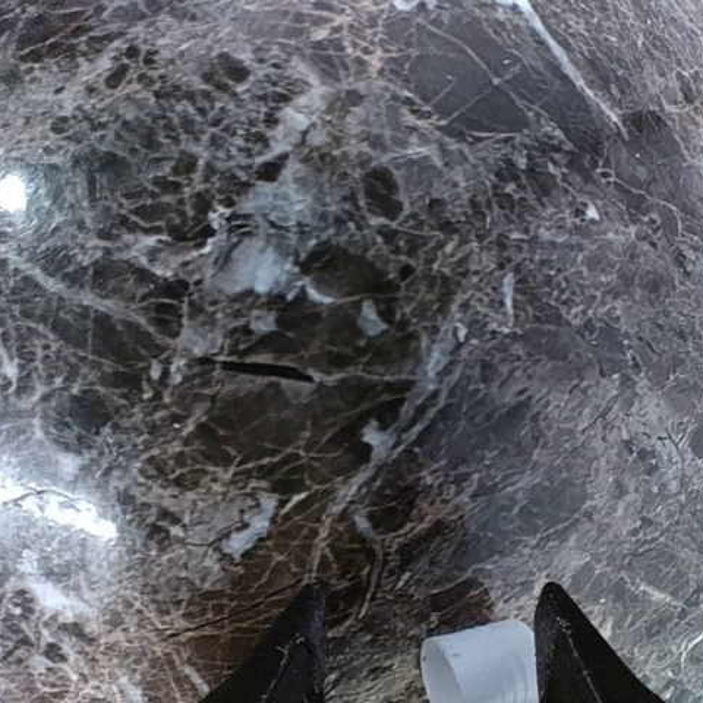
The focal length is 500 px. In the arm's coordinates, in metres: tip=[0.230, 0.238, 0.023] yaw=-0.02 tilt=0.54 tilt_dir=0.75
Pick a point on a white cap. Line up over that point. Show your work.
White cap: at (479, 665)
Spot straight below the gripper: (410, 583)
Gap right in the picture ≈ 0.011 m
Gap up in the picture ≈ -0.019 m
Picture right, in the arm's axes = (cos(yaw), sin(yaw)) = (cos(-0.02), sin(-0.02)) = (1.000, -0.020)
Picture up, in the arm's axes = (-sin(yaw), cos(yaw)) = (0.020, 1.000)
Move = gap right × picture right + gap up × picture up = 0.011 × (1.000, -0.020) + (-0.019) × (0.020, 1.000) = (0.011, -0.019) m
New position = tip + move = (0.230, 0.238) + (0.011, -0.019) = (0.241, 0.219) m
Length of the move = √(0.011² + (-0.019)²) = 0.022 m
Lined up to begin with (within 0.02 m)? 0.022 ≥ 0.02, so no
